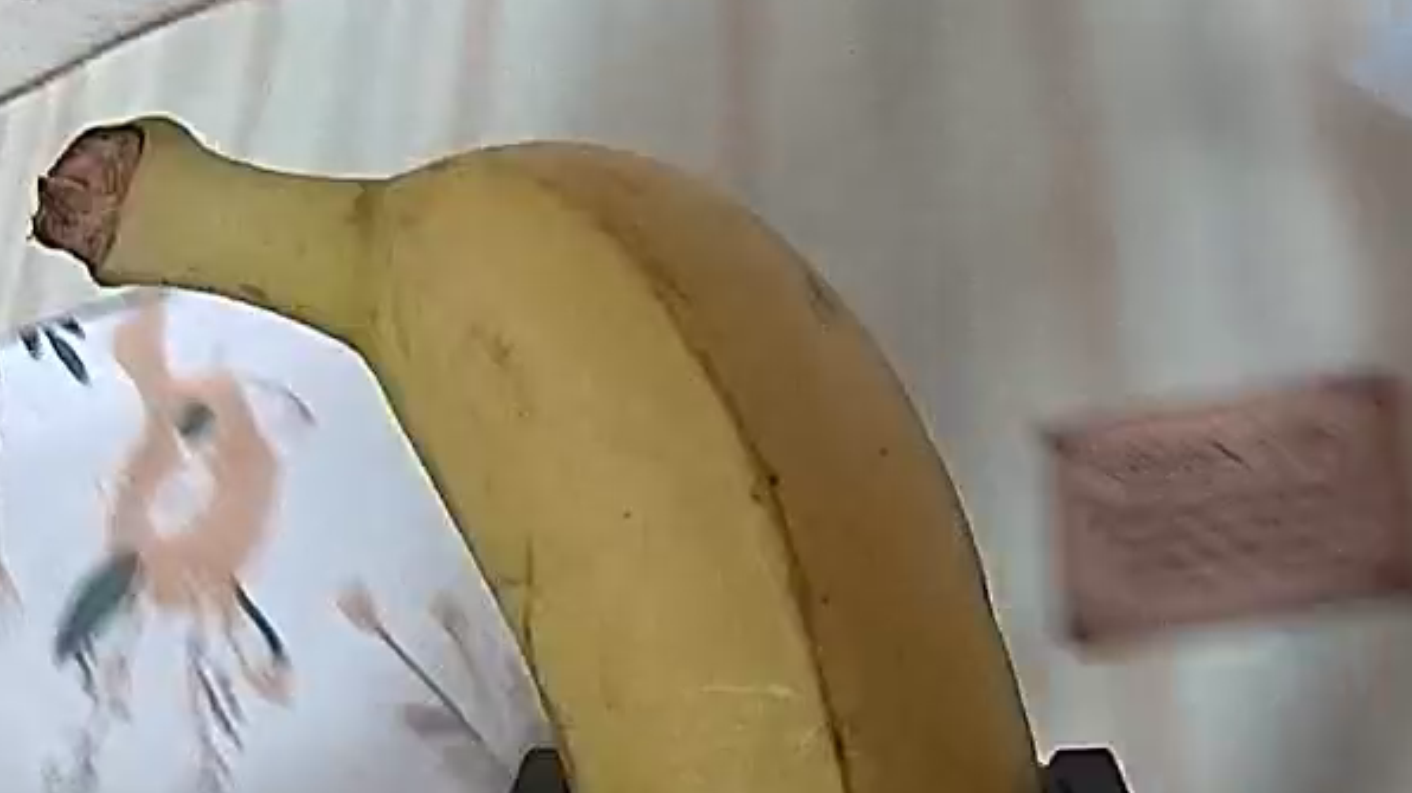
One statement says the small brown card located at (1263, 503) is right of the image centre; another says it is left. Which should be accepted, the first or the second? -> the first
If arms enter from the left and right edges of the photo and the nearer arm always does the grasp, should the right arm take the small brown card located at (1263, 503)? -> yes
